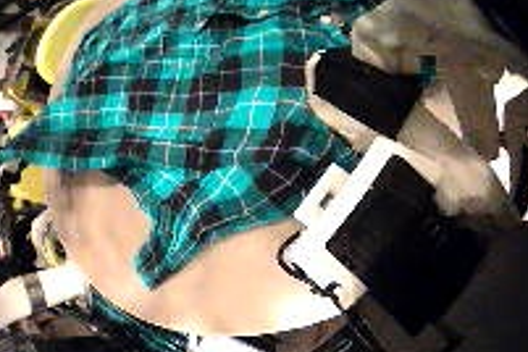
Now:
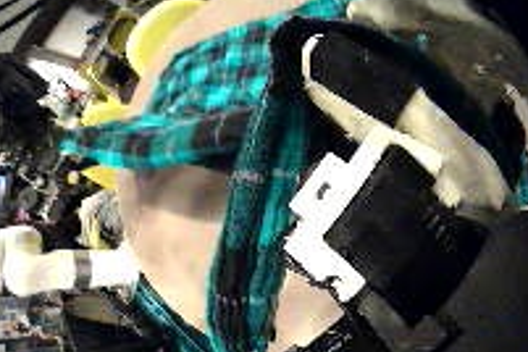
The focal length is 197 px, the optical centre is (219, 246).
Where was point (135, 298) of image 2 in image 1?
[93, 305]
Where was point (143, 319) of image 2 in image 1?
[105, 322]
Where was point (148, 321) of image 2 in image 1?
[110, 324]
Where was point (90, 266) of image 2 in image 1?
[41, 287]
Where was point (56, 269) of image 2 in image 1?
[11, 298]
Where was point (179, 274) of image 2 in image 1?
[113, 270]
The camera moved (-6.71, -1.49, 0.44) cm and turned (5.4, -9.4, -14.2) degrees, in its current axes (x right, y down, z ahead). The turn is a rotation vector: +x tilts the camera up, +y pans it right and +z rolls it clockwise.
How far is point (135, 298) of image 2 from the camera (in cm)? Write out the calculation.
Match in image 1: (93, 305)
Lens distortion: too large to triangulate
Estimated depth ≈ 51.9 cm
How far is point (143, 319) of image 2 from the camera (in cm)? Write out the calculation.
Match in image 1: (105, 322)
Lens distortion: too large to triangulate
Estimated depth ≈ 49.6 cm
